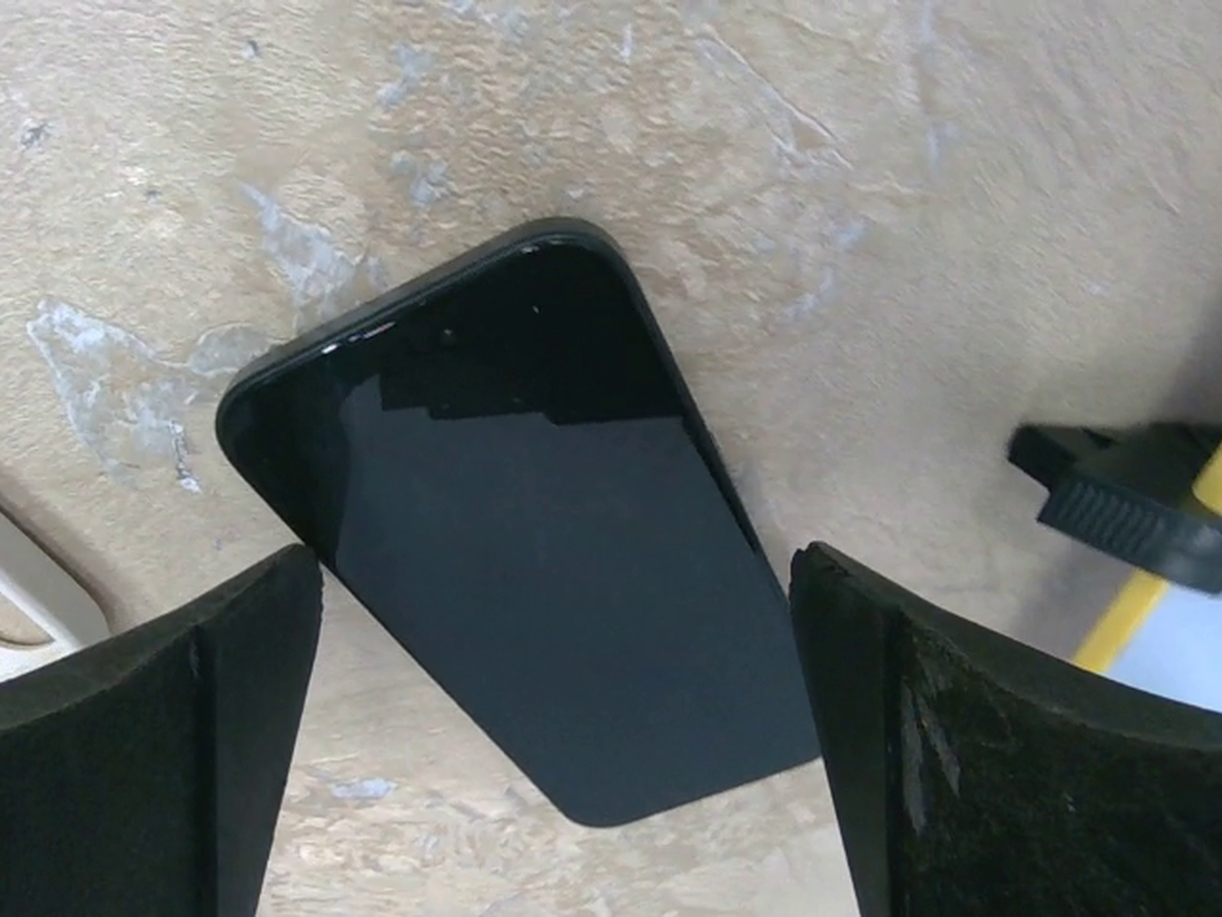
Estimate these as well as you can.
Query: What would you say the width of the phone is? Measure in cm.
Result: approx. 7.0 cm
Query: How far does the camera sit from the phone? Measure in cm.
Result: approx. 13.6 cm
